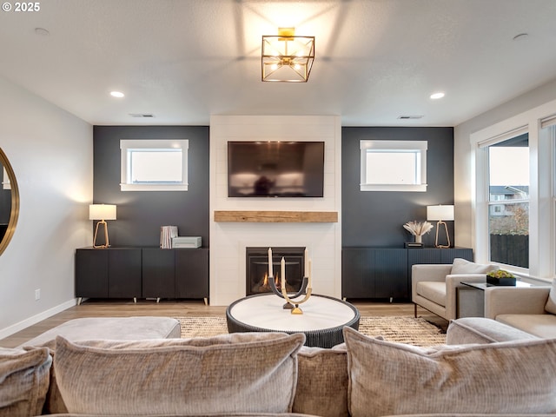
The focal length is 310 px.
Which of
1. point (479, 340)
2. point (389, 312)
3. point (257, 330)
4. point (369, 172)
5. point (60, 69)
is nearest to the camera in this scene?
point (479, 340)

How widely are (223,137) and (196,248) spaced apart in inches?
62.0

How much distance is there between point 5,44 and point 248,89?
200 cm

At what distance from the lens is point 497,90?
3.28 metres

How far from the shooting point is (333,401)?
0.81 m

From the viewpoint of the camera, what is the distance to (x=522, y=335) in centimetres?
119

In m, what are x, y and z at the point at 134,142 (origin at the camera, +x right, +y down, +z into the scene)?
(-2.17, -0.99, 4.62)

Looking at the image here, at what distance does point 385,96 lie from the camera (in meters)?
3.47

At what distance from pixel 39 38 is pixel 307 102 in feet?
8.34

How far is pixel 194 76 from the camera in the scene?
2951mm

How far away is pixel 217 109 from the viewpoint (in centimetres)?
390

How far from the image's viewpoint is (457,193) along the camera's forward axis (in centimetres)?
457

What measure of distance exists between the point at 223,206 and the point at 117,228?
1.76m

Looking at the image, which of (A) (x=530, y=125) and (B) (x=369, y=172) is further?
(B) (x=369, y=172)

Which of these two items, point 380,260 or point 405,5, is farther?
point 380,260

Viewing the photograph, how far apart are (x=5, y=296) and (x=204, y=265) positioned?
2048mm

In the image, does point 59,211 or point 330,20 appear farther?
point 59,211

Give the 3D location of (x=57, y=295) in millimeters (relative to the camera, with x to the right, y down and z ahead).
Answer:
(-2751, 1091, 3820)

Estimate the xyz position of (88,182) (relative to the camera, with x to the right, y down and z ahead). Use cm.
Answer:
(-279, -38, 450)

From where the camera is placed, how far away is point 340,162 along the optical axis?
13.9 feet

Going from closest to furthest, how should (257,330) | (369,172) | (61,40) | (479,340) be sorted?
(479,340)
(257,330)
(61,40)
(369,172)

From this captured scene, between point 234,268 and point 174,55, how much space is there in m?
2.66

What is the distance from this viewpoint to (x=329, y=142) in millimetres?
4219
